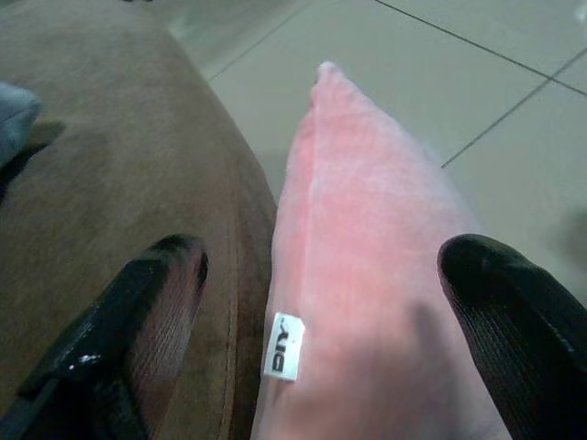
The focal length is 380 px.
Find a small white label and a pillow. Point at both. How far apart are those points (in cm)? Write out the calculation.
Small white label: at (282, 359), depth ~ 16.3 cm
Pillow: at (370, 205), depth ~ 19.8 cm
Offset across the image ~ 8.2 cm
Depth offset = 19.8 - 16.3 = 3.5 cm
Straight-line distance = sqrt(offset across the image**2 + depth offset**2) = sqrt(8.2**2 + 3.5**2) = 8.9 cm
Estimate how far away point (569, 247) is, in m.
0.471
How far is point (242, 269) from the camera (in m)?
0.215
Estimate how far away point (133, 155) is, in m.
0.219
